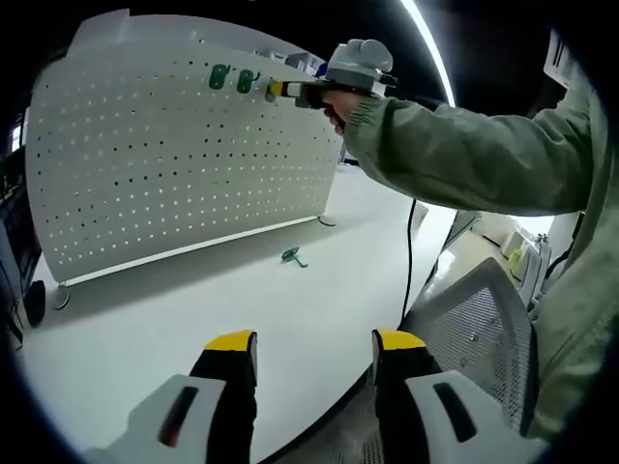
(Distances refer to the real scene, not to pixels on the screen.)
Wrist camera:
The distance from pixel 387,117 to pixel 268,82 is 9.5 in.
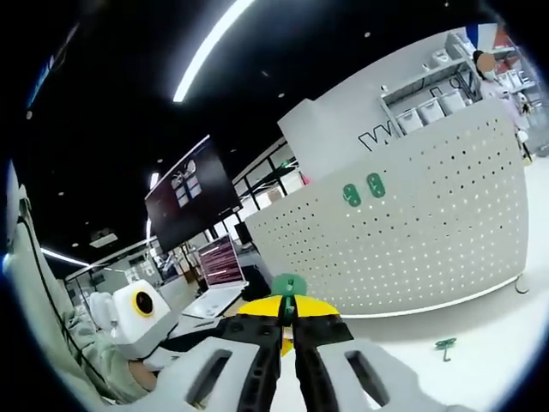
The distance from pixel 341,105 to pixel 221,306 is 115.4 in.
